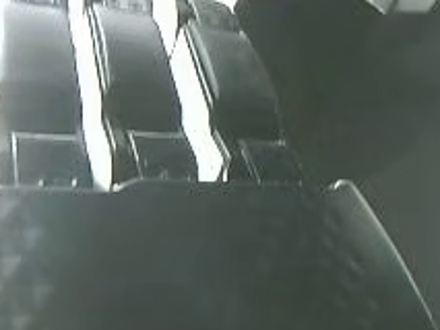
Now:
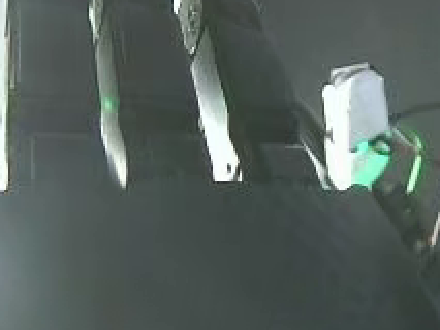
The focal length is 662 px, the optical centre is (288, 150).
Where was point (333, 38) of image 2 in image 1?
out of view
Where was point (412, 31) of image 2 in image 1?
out of view
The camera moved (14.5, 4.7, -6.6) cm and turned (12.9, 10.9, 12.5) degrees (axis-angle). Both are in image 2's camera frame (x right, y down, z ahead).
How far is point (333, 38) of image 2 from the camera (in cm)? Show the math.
Match in image 1: out of view, so can't triangulate
Estimated depth ≈ 95.1 cm
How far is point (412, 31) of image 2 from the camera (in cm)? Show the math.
Match in image 1: out of view, so can't triangulate
Estimated depth ≈ 93.6 cm
